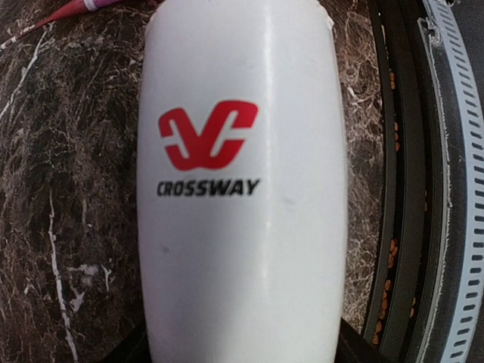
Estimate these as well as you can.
Comparing the gripper with the red logo, is the gripper the one farther to the right? -> yes
In the image, which vertical direction moves the gripper away from the red logo? -> down
Would a straight-line move of 10 cm from the gripper's fingertips be too short to reach the white tube? -> no
